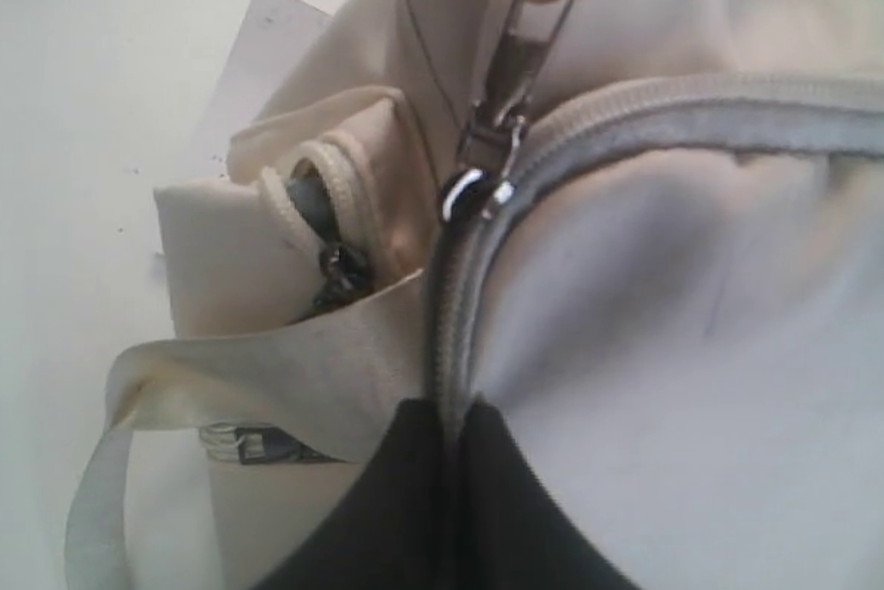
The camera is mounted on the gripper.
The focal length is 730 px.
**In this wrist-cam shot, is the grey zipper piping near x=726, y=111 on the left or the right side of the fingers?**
For the grey zipper piping near x=726, y=111, it's right.

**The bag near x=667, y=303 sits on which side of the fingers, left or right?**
Right.

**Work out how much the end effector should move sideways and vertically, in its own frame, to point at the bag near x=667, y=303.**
Move the gripper 3.8 cm to the right and 2.2 cm up.

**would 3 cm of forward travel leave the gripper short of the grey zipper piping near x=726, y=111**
no

